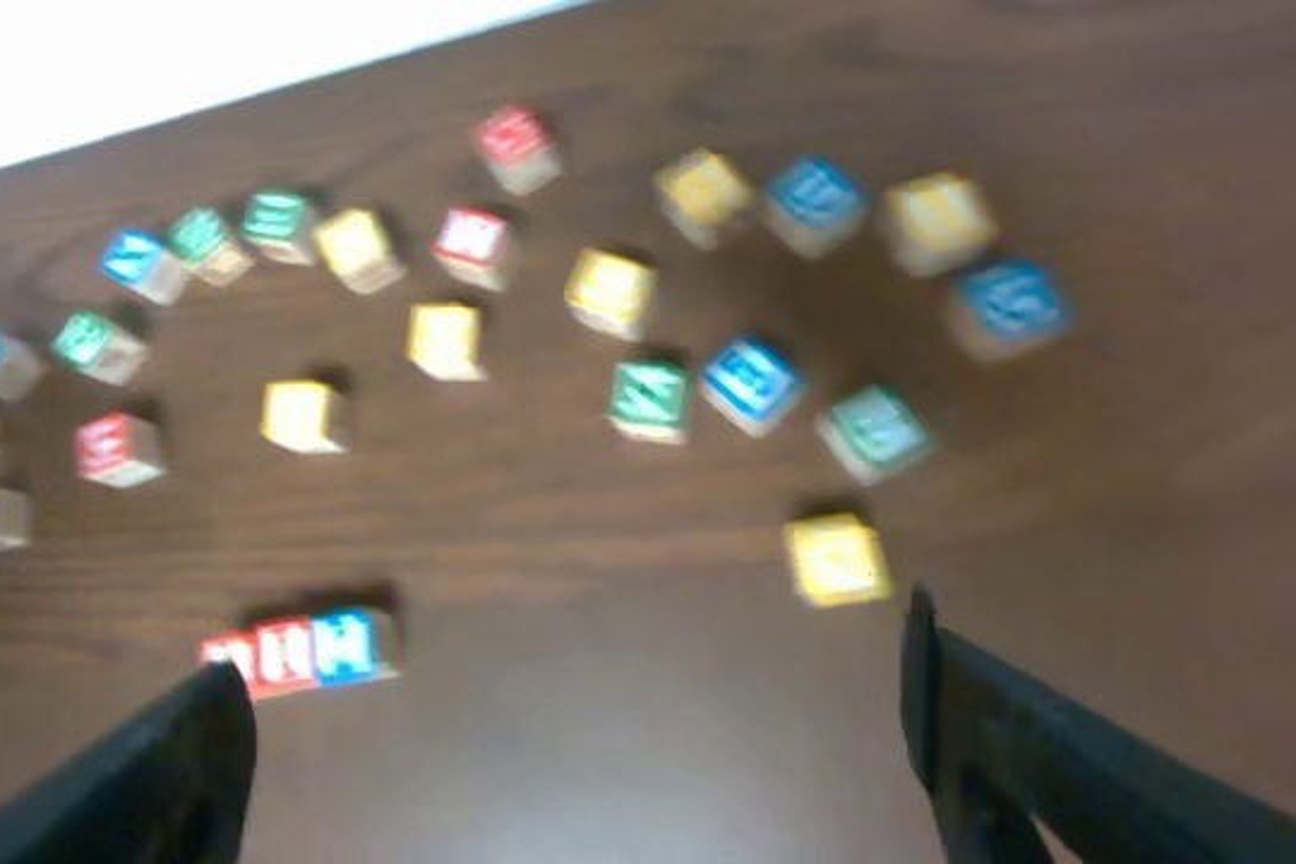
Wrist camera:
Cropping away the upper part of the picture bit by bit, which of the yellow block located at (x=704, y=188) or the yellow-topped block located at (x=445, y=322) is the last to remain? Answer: the yellow-topped block
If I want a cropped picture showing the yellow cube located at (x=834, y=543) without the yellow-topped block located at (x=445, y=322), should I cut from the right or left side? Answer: left
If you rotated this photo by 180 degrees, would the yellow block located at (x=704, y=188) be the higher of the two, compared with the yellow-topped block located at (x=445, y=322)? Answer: no
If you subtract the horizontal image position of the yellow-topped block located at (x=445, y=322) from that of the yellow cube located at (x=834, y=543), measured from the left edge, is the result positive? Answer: yes
